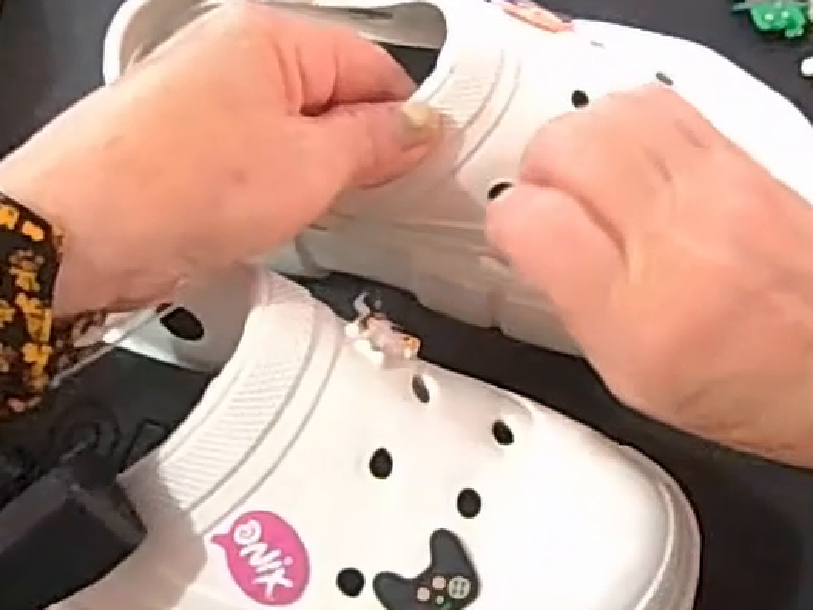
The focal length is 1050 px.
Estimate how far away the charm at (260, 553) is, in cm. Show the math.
Opposite edges: (240, 515), (294, 603)
Actual span: about 2.7 cm
Span in pixels = sqrt((294 - 240)^2 + (603 - 515)^2) = 103 px
Depth = focal length * actual span / span in pixels = 1050 * 2.7 / 103 = 27.5 cm
